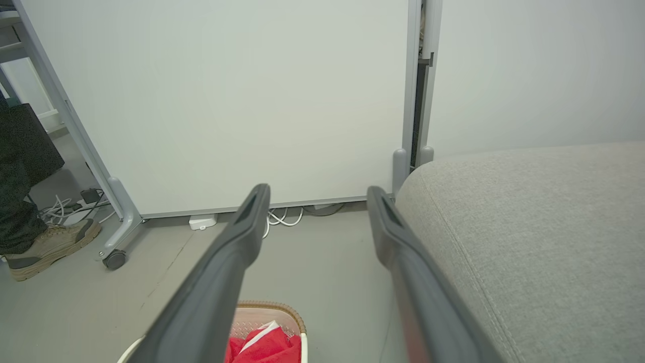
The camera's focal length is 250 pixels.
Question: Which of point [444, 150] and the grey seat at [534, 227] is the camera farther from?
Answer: Point [444, 150]

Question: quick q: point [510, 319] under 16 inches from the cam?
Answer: Yes

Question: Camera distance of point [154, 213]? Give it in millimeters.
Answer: 884 millimeters

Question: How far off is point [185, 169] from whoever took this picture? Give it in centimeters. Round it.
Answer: 79 centimeters

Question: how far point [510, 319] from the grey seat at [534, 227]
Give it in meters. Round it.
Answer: 0.12 meters

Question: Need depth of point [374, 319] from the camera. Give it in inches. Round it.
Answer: 22 inches

